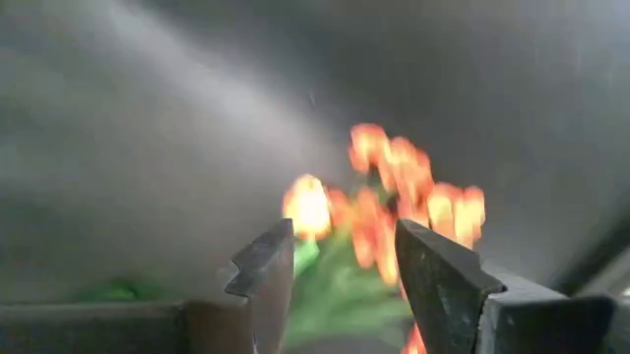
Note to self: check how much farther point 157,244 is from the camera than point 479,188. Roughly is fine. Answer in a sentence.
It's 5 centimetres deeper.
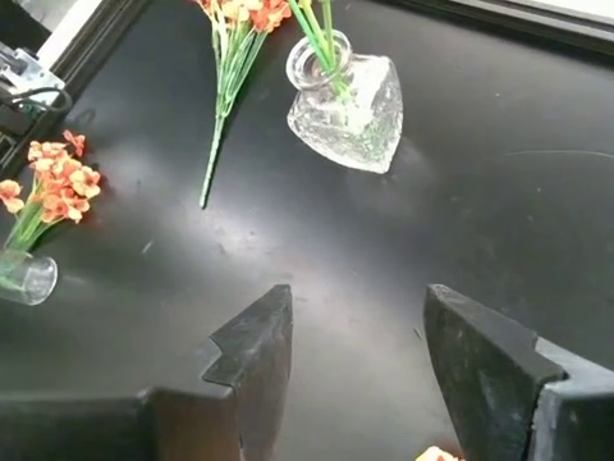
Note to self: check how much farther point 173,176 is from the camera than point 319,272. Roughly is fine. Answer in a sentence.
It's 12 centimetres deeper.
